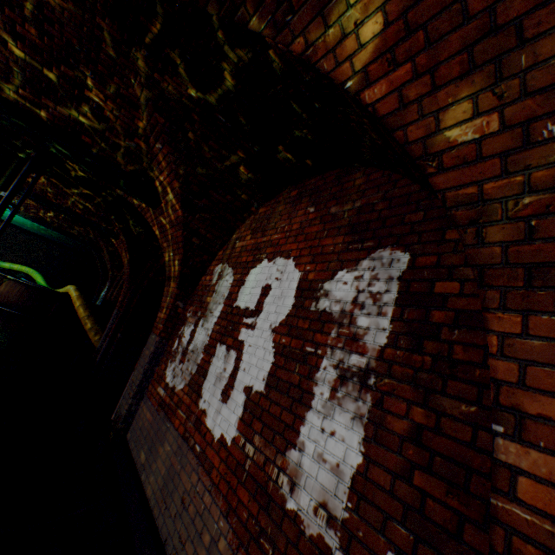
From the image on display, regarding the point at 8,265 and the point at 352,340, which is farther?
the point at 8,265

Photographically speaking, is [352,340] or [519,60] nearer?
[519,60]

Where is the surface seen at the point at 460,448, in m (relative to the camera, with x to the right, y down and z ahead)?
(0.85, 0.79, 1.28)

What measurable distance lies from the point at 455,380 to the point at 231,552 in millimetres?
1975

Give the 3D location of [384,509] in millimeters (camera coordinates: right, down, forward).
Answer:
(541, 1171, 1401)

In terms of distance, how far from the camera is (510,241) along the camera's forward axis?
1137 millimetres

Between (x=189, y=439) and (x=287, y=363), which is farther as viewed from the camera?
(x=189, y=439)

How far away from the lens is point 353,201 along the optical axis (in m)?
2.63

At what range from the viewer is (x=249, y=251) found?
12.7ft

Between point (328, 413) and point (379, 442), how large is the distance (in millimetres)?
392

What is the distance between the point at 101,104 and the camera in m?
3.31

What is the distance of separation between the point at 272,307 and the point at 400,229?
1.42 metres

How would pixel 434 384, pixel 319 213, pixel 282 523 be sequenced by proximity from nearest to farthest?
pixel 434 384 → pixel 282 523 → pixel 319 213

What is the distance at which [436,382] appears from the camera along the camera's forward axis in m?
1.47

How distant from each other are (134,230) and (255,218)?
17.1 ft

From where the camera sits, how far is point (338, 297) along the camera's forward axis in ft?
7.37

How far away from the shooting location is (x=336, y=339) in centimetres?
208

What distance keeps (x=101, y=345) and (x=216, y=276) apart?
20.5 ft

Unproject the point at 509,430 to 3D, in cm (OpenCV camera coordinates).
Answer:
(85, 56, 101)

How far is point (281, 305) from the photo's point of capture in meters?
2.78

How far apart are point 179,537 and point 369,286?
2725 mm

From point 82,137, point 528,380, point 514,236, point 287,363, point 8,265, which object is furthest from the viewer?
point 8,265

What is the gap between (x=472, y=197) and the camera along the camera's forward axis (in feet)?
4.09
